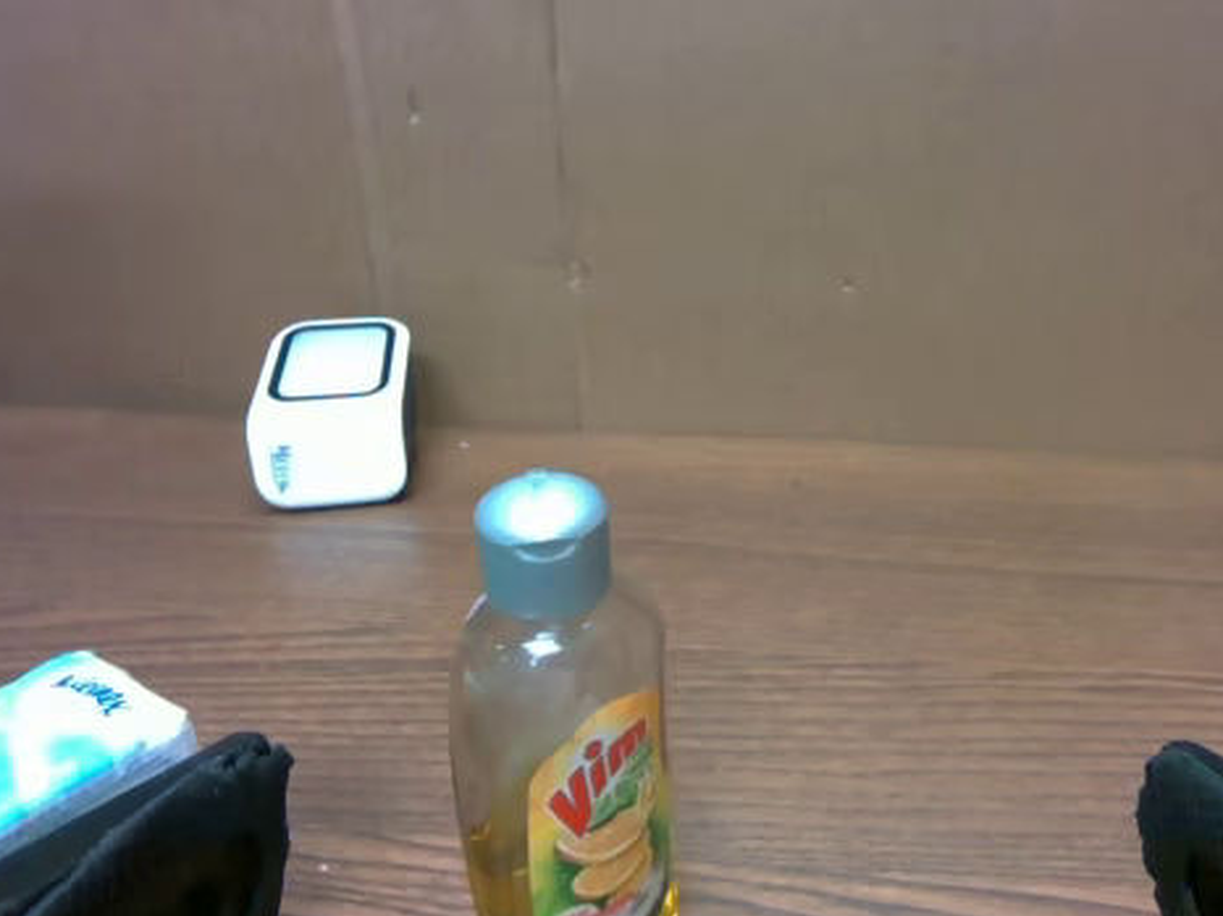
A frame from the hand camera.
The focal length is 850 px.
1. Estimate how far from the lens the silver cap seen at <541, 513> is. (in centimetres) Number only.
19.5
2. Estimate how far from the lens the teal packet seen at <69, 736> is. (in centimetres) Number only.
20.1
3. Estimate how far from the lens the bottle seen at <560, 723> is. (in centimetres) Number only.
20.5
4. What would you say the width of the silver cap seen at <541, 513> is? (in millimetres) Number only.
29
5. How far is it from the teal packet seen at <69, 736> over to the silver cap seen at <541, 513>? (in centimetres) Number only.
12.6
